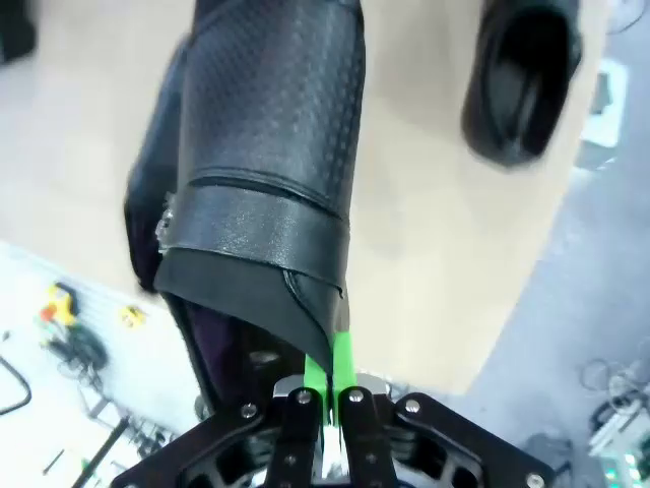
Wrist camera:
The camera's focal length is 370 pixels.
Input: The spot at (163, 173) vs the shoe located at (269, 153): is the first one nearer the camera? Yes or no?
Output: No
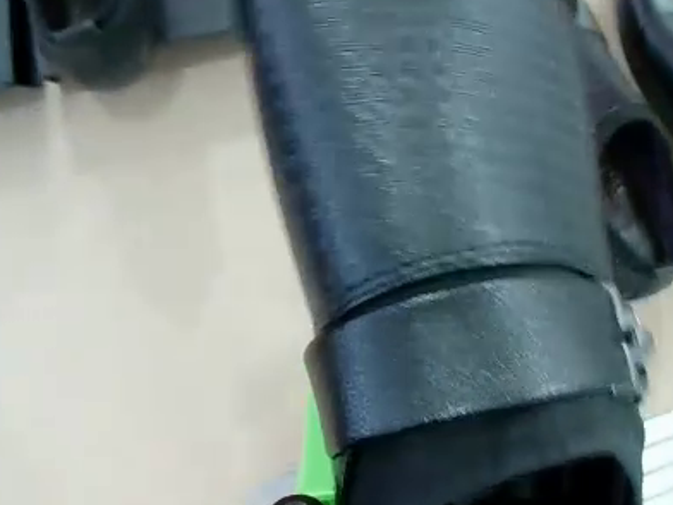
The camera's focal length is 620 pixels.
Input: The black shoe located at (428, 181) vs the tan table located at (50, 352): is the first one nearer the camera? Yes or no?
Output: Yes
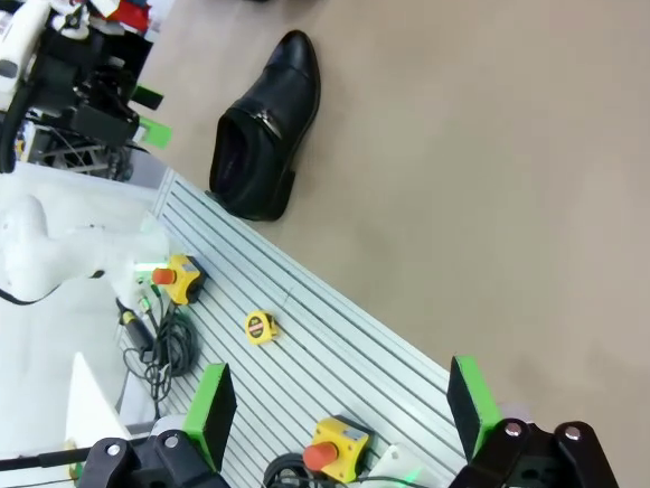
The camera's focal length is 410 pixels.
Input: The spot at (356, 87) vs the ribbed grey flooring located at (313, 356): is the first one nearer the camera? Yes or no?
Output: Yes
